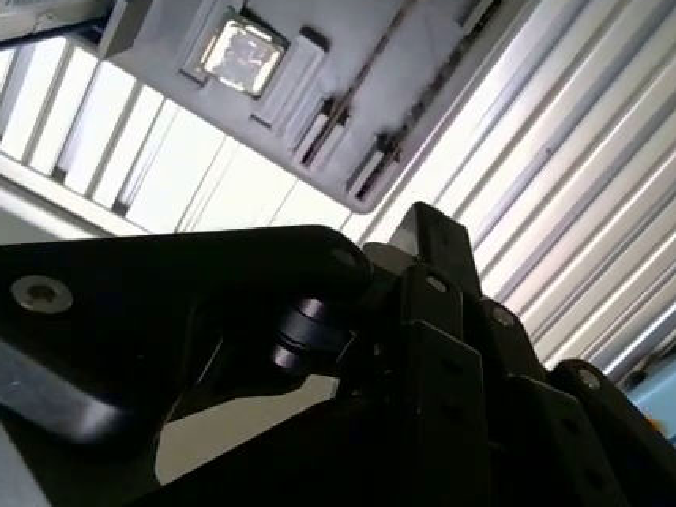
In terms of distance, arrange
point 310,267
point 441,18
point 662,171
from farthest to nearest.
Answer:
point 662,171
point 441,18
point 310,267

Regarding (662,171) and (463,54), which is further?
(662,171)

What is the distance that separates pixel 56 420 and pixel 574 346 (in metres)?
0.401

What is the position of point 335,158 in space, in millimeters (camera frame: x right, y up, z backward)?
(-1, 55, -364)

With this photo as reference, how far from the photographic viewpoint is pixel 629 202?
368 millimetres

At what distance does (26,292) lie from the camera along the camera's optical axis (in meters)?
0.079

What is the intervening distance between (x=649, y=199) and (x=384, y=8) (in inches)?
7.68

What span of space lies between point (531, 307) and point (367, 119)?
17.0 cm

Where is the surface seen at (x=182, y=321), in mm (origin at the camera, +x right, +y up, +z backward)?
(-21, -9, -86)

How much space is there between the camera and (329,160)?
0.365 metres

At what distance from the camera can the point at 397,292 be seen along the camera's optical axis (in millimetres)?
114

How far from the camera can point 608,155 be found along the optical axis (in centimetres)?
35.6

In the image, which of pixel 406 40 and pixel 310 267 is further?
pixel 406 40

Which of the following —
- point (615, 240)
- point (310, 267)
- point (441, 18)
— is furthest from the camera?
point (615, 240)

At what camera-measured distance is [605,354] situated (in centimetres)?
42.1

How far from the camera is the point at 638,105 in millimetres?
340

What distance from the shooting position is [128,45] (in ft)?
1.110

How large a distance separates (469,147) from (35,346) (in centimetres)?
31.9

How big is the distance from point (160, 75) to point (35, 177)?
0.363ft

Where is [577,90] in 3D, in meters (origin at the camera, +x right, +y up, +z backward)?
(0.134, 0.092, -0.341)

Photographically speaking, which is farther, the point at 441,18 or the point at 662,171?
the point at 662,171

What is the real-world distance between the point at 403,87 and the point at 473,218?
94mm

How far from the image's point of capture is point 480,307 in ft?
0.396
